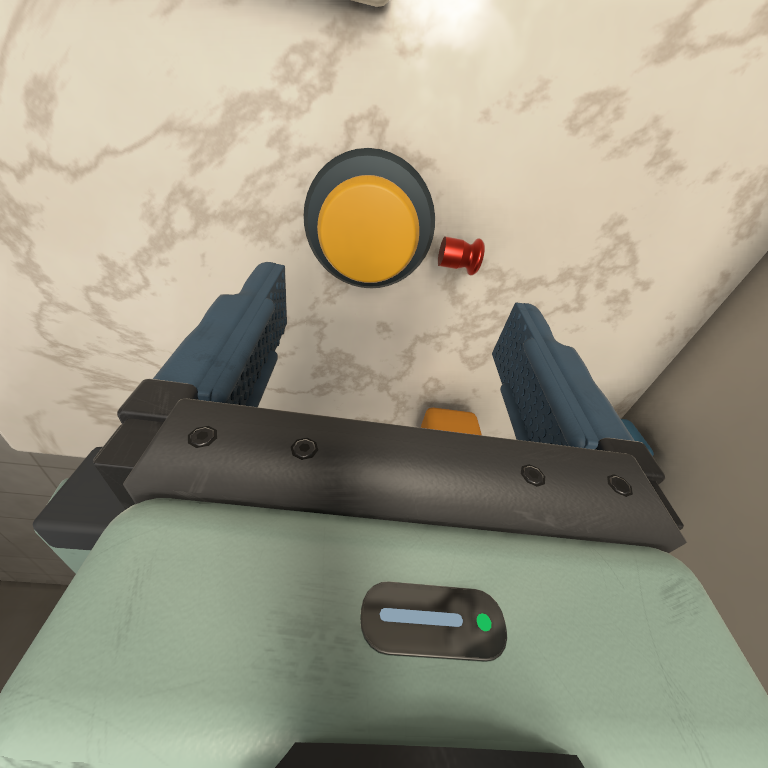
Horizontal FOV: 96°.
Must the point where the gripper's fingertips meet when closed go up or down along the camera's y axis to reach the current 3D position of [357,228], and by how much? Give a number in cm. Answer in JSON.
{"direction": "up", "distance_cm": 8.6}

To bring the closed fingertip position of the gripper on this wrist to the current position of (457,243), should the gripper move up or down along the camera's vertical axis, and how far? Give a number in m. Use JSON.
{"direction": "up", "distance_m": 0.075}

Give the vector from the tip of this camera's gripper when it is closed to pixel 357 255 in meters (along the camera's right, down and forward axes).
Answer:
(-0.027, -0.070, 0.122)

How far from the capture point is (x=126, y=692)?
0.117ft

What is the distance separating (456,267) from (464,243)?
1.8 cm

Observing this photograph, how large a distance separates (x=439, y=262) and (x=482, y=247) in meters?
0.034

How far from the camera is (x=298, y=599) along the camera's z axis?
4.4 cm

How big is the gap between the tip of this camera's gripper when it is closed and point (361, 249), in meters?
0.142

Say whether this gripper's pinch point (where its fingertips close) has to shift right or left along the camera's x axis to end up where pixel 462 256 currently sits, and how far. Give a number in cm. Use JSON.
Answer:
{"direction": "right", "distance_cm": 5.3}

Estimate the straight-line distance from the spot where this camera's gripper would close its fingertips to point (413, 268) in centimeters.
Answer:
17.1

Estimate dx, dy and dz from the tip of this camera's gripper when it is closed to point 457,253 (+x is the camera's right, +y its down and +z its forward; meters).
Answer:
(0.049, -0.067, 0.109)

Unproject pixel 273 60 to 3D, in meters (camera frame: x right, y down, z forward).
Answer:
(-0.071, -0.207, 0.222)

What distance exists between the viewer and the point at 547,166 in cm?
25.8

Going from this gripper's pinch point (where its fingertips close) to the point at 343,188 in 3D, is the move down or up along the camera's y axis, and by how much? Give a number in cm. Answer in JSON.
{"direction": "up", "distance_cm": 10.8}

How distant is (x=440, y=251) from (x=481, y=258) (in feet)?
0.110

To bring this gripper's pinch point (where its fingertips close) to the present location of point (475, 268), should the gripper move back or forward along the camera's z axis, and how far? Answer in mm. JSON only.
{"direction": "forward", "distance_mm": 114}

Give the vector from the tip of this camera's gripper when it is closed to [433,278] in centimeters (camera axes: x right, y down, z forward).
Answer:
(3.9, -6.5, 16.4)

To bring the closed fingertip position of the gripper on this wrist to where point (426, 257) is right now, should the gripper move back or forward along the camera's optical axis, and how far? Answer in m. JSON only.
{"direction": "forward", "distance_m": 0.152}

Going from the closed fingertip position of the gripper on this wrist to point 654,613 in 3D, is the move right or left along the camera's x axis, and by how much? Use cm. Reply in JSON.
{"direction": "right", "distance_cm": 3.3}

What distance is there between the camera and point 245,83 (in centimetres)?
22.9
